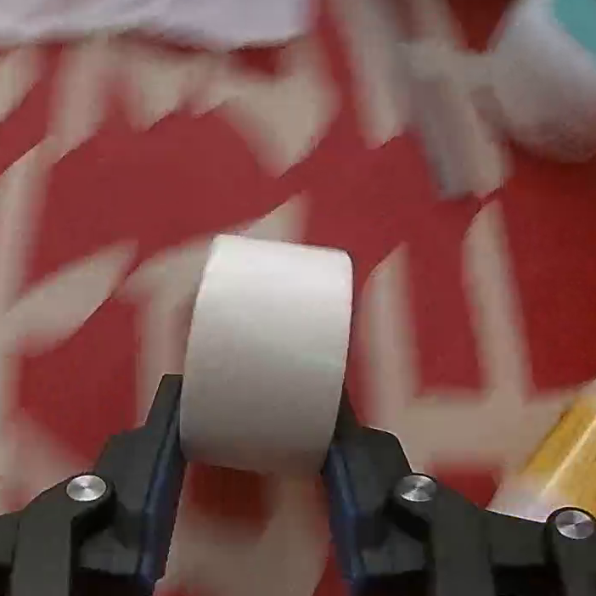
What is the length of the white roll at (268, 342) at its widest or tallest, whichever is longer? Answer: 4.6 cm
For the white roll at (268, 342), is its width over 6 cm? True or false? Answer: false
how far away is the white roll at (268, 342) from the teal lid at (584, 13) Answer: 18.7 cm
